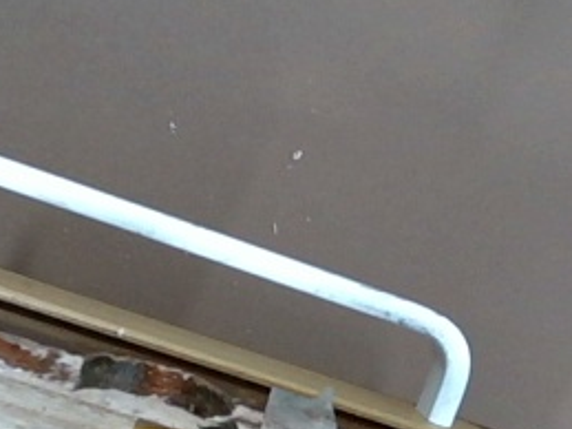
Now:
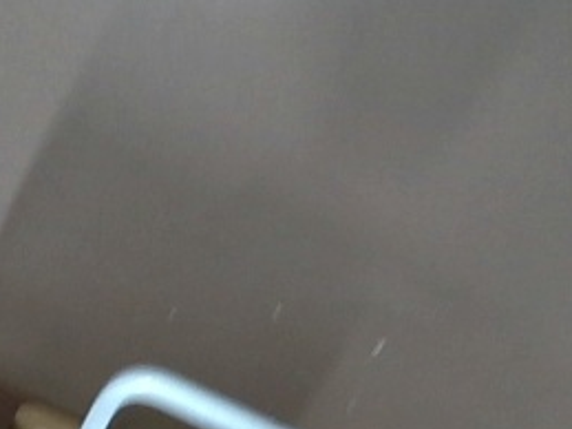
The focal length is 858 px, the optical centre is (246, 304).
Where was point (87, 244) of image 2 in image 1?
out of view
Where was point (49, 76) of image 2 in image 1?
out of view
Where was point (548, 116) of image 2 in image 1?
out of view
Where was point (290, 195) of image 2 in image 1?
out of view
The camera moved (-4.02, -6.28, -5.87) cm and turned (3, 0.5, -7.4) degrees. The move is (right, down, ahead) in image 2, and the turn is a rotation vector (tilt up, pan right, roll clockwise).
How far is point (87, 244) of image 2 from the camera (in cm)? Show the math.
In image 1: out of view, so can't triangulate
Depth: about 41.0 cm
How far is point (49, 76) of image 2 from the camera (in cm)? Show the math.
In image 1: out of view, so can't triangulate
Depth: about 39.3 cm
